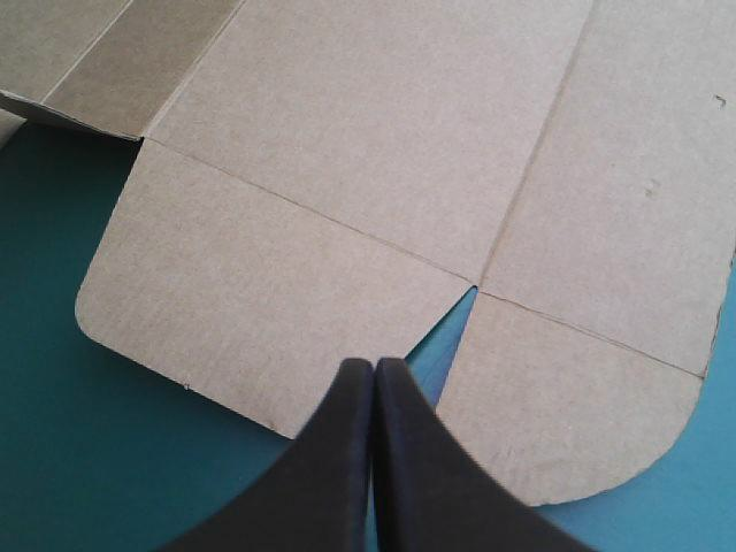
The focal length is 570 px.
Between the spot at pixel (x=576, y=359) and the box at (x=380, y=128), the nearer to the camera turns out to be the spot at pixel (x=576, y=359).
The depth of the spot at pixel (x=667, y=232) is 26.5 centimeters.
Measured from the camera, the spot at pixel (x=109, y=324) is 24.9 centimeters away.
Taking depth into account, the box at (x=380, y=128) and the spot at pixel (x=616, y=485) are 19.3 centimeters apart.
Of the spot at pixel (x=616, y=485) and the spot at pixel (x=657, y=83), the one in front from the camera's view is the spot at pixel (x=616, y=485).
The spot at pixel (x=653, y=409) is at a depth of 23.0 centimeters.
